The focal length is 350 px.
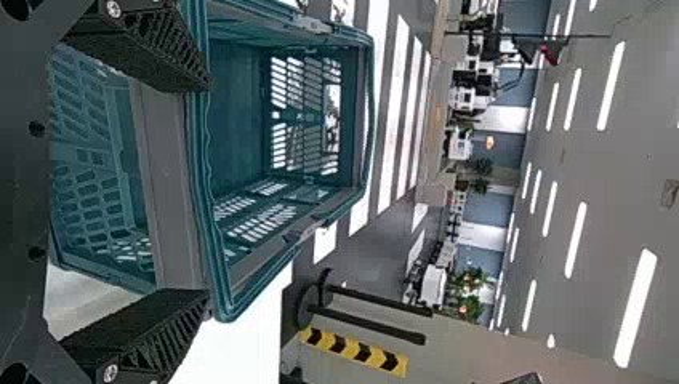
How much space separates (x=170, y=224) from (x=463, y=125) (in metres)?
9.589

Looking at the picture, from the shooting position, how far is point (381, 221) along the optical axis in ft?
14.473

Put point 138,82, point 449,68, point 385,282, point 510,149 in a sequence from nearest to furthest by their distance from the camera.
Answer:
point 138,82 → point 385,282 → point 449,68 → point 510,149

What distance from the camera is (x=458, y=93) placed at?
8299mm

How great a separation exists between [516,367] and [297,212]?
267.8 centimetres

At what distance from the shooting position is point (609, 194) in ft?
14.685

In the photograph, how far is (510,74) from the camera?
12.361 metres

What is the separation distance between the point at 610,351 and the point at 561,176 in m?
4.309

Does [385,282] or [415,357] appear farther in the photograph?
[385,282]

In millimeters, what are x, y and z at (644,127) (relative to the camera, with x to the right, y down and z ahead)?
(3378, -702, 3813)

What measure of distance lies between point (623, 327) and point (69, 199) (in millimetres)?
4655

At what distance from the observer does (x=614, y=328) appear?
3748 mm

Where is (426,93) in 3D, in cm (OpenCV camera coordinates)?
(149.9, -167.2, 597.6)

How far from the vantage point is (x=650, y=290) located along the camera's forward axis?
3167mm

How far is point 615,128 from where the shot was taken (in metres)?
4.629

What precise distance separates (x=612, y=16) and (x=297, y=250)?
7.297m

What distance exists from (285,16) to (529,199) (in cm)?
1173.1

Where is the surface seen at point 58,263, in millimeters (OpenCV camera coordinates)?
(-206, 53, 252)

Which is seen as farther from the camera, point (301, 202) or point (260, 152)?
point (260, 152)

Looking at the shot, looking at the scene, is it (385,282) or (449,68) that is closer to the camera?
(385,282)

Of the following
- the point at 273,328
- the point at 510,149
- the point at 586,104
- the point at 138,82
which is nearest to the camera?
the point at 138,82

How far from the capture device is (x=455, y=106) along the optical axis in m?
8.451

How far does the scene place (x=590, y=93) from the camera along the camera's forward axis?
5987 millimetres
